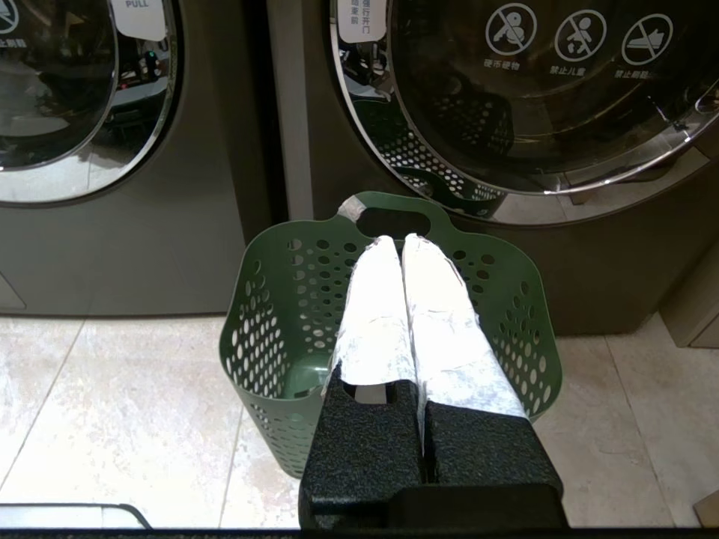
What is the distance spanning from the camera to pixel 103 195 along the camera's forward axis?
27.57 inches

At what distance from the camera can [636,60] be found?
546 millimetres

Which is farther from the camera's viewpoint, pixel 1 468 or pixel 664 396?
pixel 664 396

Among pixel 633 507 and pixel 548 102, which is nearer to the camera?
pixel 548 102

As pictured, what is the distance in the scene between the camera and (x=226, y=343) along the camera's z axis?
55.2 cm

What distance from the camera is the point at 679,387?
2.872 feet

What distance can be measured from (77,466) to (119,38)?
621mm

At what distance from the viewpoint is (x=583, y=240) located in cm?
74.2

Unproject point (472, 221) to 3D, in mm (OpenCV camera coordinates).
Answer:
(165, -70, 701)

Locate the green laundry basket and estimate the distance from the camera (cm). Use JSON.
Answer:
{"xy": [284, 299], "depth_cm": 74.4}

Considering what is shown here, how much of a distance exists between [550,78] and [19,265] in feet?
2.812

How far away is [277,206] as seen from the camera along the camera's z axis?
0.783 meters

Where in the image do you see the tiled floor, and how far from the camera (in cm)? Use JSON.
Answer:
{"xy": [66, 403], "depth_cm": 80.7}

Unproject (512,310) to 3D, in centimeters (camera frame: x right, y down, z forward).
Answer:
(22.0, 5.9, 69.2)

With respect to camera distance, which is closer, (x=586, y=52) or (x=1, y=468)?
(x=586, y=52)

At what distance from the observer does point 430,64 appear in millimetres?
546

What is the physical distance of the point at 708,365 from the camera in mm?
916

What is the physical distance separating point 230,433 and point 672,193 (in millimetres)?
767

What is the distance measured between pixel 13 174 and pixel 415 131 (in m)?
0.550
